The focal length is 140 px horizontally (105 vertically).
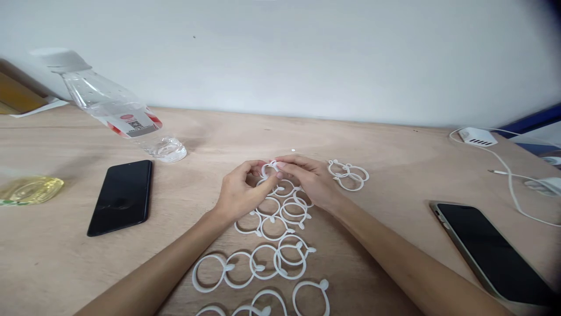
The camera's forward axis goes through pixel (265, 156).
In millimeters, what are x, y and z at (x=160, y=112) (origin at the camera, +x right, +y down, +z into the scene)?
(-345, -193, 445)

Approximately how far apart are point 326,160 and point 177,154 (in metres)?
0.343

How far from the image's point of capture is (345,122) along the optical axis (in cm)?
42.3

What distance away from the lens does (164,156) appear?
0.987 feet

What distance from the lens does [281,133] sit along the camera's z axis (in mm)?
379

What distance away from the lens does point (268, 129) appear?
15.31 inches

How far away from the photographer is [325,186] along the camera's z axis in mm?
182

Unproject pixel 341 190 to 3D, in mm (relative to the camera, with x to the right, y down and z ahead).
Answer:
(153, 90, 271)

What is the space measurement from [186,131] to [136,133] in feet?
0.577

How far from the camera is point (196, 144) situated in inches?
13.65

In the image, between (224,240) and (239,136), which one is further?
(239,136)

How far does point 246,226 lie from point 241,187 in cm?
9.2

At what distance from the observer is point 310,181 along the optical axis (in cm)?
18.3

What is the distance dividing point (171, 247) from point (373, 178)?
0.383 m

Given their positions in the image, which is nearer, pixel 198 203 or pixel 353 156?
pixel 198 203

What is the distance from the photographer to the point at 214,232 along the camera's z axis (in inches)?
6.94

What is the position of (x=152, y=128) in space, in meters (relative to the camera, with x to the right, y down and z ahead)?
(-0.181, -0.060, 0.218)

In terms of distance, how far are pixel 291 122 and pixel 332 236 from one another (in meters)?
0.366

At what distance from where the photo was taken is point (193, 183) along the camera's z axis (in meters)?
0.270

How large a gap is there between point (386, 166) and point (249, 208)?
0.340 m

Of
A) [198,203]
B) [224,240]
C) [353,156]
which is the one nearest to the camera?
[224,240]

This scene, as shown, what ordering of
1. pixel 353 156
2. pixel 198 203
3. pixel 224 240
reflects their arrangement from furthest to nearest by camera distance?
1. pixel 353 156
2. pixel 198 203
3. pixel 224 240
